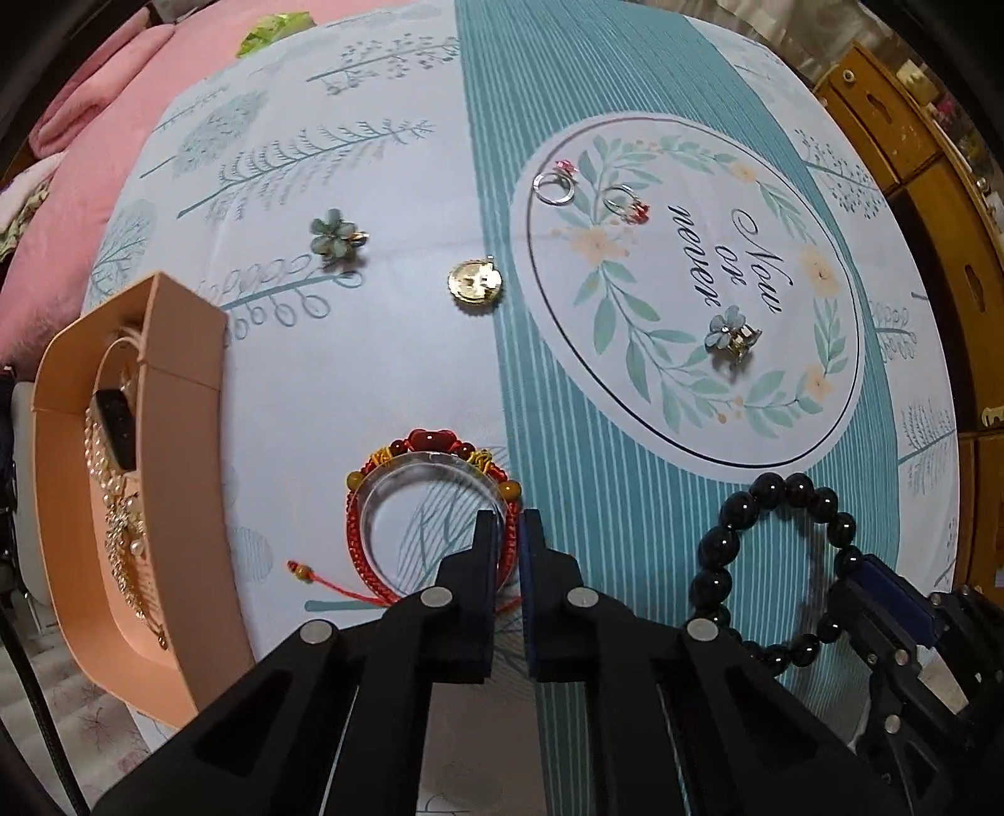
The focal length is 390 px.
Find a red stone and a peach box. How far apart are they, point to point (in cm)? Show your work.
Red stone: pixel (423, 440), depth: about 12.7 cm
Peach box: pixel (186, 574), depth: about 9.7 cm
Gap across the image: about 10.0 cm
Depth gap = 12.7 - 9.7 = 3.0 cm
Distance = sqrt(gap across the image^2 + depth gap^2) = sqrt(10.0^2 + 3.0^2) = 10.4 cm
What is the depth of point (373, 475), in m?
0.127
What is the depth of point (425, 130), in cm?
15.0
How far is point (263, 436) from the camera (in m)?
0.132
